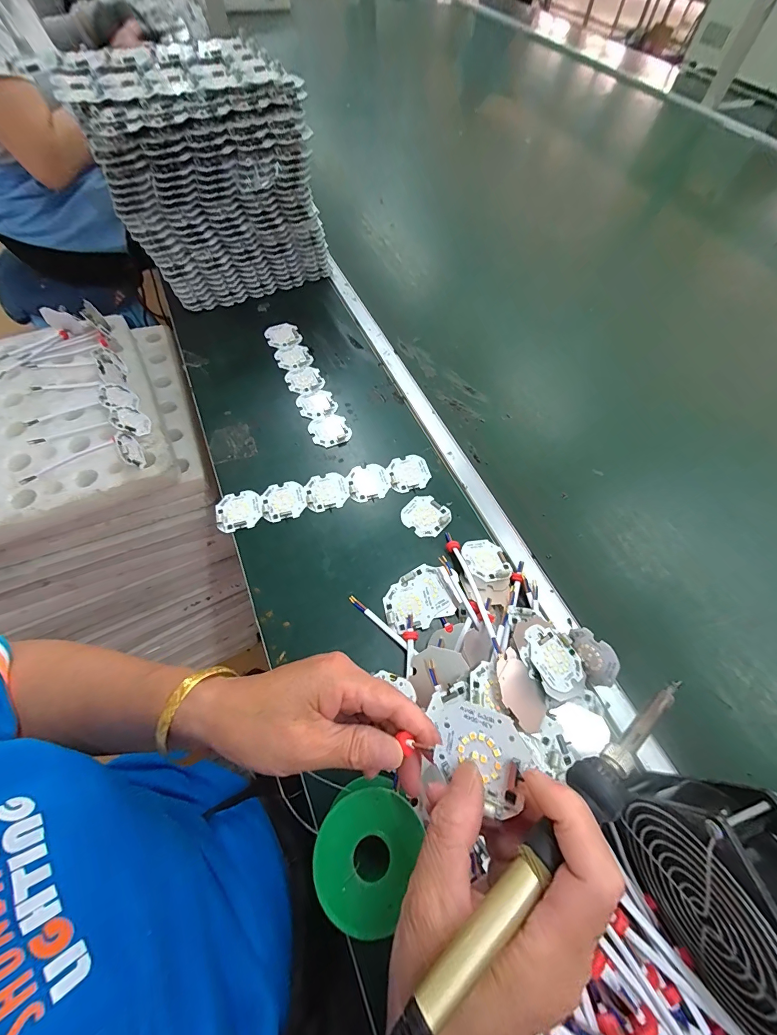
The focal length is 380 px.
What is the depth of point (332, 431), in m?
0.465
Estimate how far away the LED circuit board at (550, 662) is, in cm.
33.1
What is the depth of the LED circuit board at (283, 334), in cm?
54.8
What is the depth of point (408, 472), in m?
0.439
